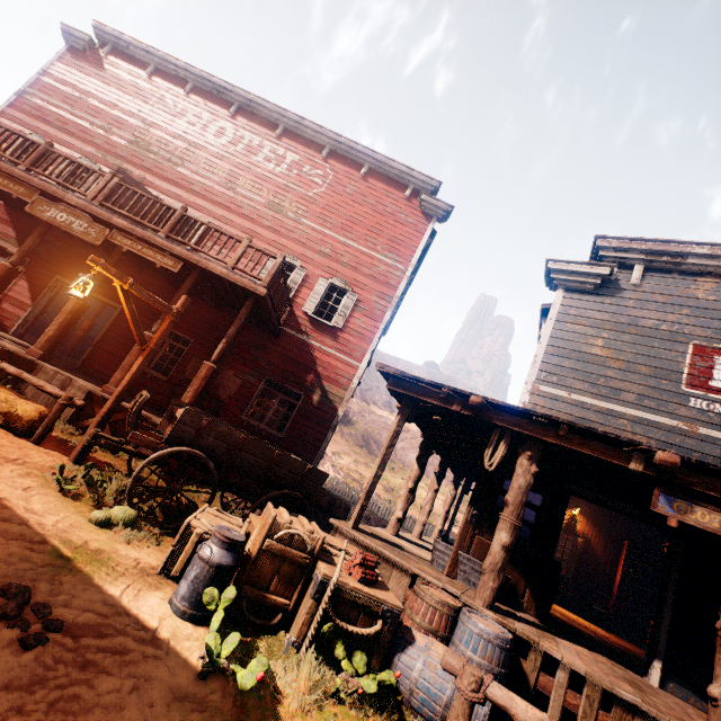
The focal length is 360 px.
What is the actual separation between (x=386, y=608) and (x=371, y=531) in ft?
10.4

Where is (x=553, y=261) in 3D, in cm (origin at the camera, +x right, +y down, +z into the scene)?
(453, -231, 845)

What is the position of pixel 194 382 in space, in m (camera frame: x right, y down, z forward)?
(-3.96, 0.52, 8.59)

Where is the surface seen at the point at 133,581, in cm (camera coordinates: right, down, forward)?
(-221, 216, 351)

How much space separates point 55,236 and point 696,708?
18.7 m

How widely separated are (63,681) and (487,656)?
3926mm

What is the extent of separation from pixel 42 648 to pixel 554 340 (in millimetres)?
8770

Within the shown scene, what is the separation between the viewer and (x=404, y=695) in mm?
3561

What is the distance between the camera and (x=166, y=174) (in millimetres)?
13133

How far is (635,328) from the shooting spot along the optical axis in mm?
7445

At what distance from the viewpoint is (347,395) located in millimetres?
11664

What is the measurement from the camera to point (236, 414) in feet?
36.7

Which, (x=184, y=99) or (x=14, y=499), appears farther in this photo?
(x=184, y=99)

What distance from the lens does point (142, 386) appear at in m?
11.1

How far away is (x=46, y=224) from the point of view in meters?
9.32

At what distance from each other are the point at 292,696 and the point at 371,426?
156 feet

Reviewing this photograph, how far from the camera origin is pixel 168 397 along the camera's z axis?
1111 cm

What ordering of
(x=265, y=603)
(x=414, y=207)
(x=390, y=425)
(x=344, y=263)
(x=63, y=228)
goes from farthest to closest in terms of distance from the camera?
(x=390, y=425)
(x=414, y=207)
(x=344, y=263)
(x=63, y=228)
(x=265, y=603)

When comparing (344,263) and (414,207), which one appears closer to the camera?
(344,263)

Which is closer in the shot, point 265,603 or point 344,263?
point 265,603

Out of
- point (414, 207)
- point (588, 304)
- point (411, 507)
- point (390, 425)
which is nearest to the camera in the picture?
point (588, 304)

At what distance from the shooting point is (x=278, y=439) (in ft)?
36.5

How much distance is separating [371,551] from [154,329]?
7.21 m
